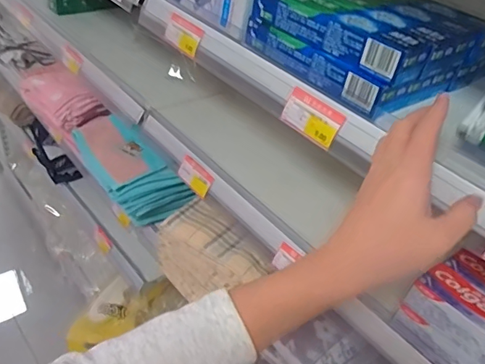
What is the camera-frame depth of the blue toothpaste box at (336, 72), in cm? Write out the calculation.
Opposite edges: (245, 36), (404, 107)
Physical size parallel to the image plane ≈ 18.0 cm
Size in pixels = √((404 − 245)² + (107 − 36)²) = 174 px
Focal length ≈ 470 px
Depth = focal length × physical size / size in pixels = 470 × 18.0 / 174 = 48.6 cm
